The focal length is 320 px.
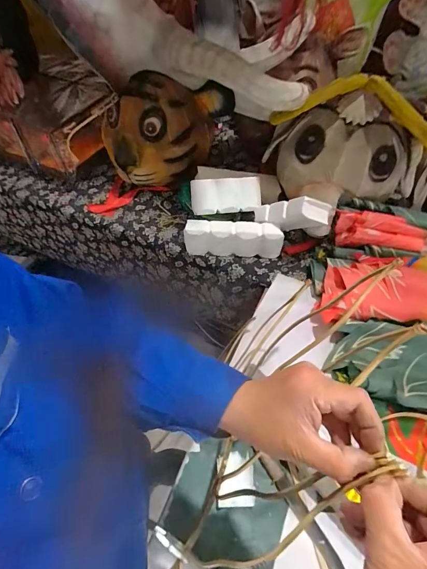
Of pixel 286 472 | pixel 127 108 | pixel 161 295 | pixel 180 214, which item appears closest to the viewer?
pixel 286 472

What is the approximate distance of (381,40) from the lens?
1.263m

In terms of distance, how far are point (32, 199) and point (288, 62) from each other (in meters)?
1.013

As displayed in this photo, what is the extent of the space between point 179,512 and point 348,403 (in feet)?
1.740

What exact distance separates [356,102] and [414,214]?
1.063 feet

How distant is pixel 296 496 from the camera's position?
0.622m

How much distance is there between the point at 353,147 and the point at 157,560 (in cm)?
96.6

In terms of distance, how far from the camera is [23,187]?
119.0 cm

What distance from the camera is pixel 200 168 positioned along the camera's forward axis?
107.6cm

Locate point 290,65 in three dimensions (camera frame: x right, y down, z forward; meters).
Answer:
(0.252, -0.723, 1.044)

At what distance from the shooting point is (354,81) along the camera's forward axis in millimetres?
754

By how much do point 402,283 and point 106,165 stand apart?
113.5 centimetres

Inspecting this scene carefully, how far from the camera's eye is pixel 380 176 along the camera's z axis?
0.876 meters

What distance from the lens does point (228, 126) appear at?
136.4cm

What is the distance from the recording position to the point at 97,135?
119.3 cm

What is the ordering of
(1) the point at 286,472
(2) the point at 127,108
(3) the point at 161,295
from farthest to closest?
(3) the point at 161,295, (2) the point at 127,108, (1) the point at 286,472

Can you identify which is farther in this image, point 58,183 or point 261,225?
point 58,183

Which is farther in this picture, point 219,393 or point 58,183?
point 58,183

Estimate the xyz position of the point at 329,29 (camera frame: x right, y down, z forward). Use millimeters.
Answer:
(404, -889, 1104)

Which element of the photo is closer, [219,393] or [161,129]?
[219,393]

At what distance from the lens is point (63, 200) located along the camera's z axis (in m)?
1.150

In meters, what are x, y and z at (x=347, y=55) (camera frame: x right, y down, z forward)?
(0.453, -0.775, 1.076)

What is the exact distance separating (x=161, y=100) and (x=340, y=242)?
2.387 ft
